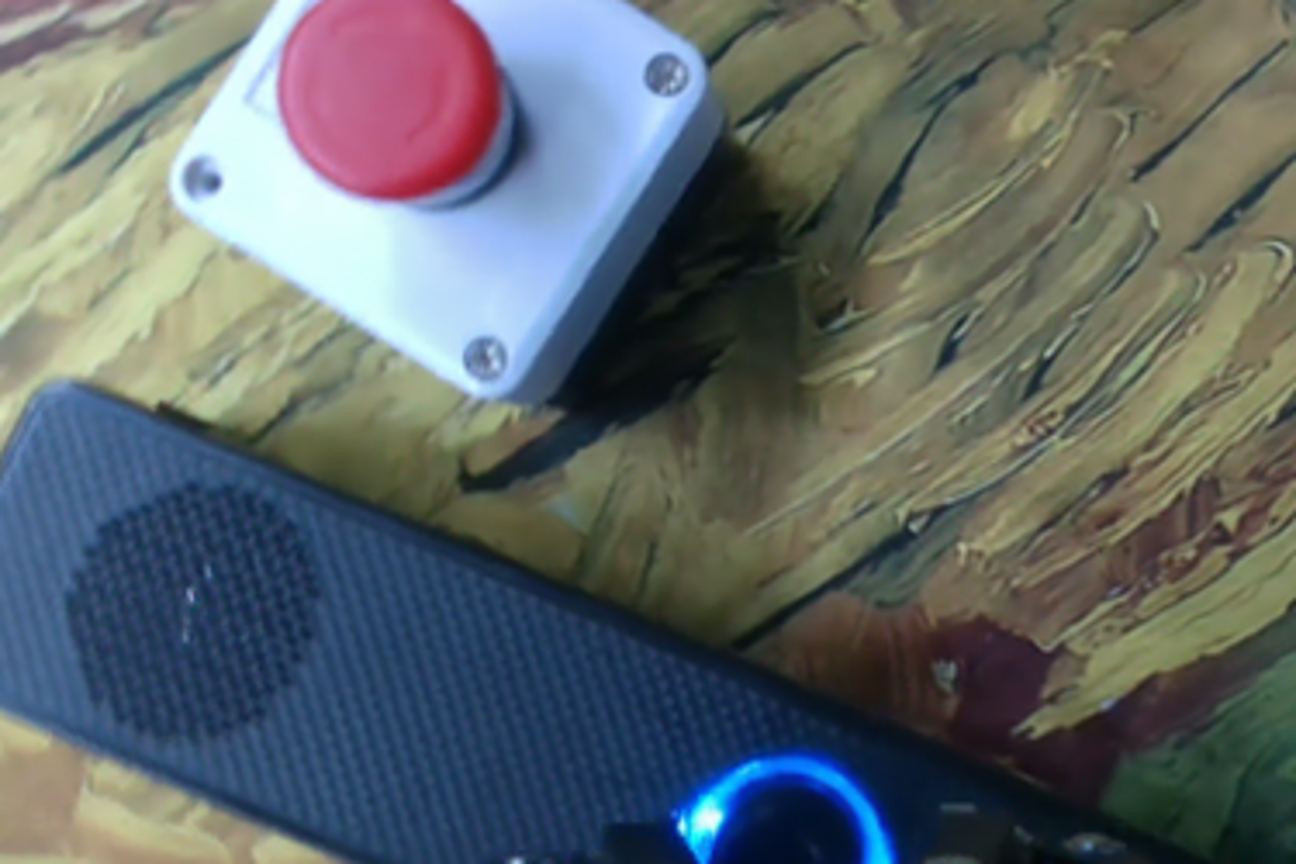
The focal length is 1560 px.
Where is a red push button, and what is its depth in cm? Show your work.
Location: (388, 74)
Endpoints: (278, 89), (502, 89)
Size in the image = 502 - 278 = 224 px
Real size ~ 3.4 cm
Distance from the camera = focal length * real size / size in the image = 1560 * 3.4 / 224 = 23.7 cm
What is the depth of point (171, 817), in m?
0.33
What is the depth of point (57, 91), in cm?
33.7
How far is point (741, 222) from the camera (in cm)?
33.3
